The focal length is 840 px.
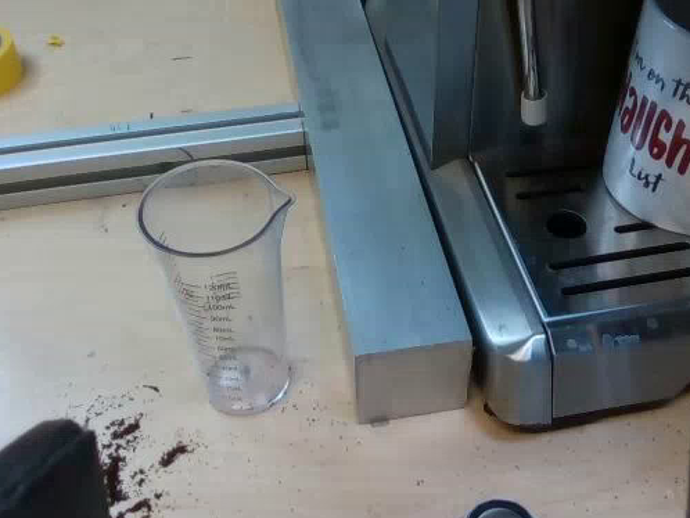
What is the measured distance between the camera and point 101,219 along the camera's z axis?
490 mm

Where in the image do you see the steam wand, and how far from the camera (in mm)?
(528, 45), 377 mm

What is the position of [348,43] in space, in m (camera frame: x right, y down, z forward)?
(0.002, -0.131, 0.518)

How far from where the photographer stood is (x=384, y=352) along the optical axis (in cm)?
35.4

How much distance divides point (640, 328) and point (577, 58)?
0.130 metres

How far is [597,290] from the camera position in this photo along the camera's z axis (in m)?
0.363

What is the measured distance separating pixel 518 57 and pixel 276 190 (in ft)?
0.451

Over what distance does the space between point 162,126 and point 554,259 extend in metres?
0.248

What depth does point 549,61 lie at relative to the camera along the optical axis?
39.0 centimetres

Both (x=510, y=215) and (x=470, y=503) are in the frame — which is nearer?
(x=470, y=503)

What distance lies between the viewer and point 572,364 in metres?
0.347

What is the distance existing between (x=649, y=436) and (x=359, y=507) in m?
0.135

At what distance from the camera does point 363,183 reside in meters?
0.428

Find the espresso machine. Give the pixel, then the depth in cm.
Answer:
[427,57], 40.7 cm

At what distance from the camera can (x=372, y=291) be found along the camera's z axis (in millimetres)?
377

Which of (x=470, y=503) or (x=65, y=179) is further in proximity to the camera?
(x=65, y=179)

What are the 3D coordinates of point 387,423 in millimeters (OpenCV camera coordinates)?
(20, 76, 386)

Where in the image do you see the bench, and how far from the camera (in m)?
(32, 322), 0.439 m

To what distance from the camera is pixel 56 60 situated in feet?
1.971

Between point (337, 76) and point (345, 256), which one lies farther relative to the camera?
point (337, 76)
